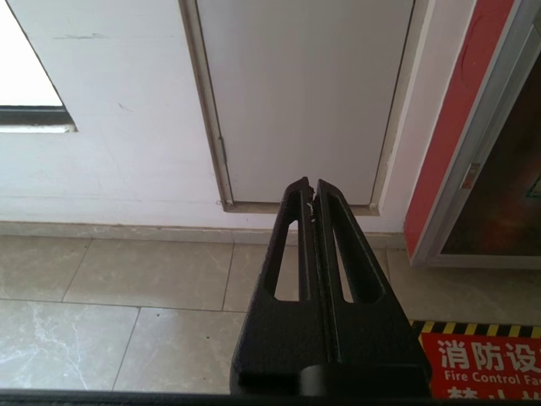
**Question:** Give the depth of the spot at (168,27) relative to the camera. Give it in mm.
**Answer:** 877 mm

**Question:** Of the spot at (151,313) and the spot at (323,51), which lies nearer to the camera?
**Answer:** the spot at (323,51)

**Question:** How far from the spot at (138,331) is the spot at (151,313) in mm?
**Answer:** 74 mm

**Question:** Which has the larger depth value, the spot at (26,175) or the spot at (273,106)?
**Answer:** the spot at (26,175)

**Question:** I'd like the distance from the camera to the spot at (138,331). Give it in mm.
**Answer:** 1253 mm

**Question:** distance camera the spot at (44,78)
Give it in mm.
**Answer:** 1084 mm

